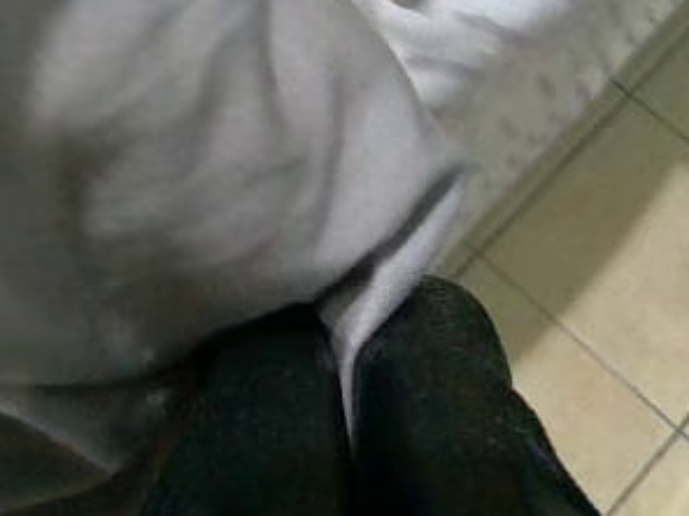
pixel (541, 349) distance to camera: 72.7 cm.
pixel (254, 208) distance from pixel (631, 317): 70.8 cm.
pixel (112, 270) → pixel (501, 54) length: 20.4 cm.
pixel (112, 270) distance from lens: 7.3 cm.
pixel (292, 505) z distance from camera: 6.1 cm.
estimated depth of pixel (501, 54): 25.9 cm.
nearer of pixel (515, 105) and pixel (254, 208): Pixel (254, 208).
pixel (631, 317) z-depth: 74.3 cm.
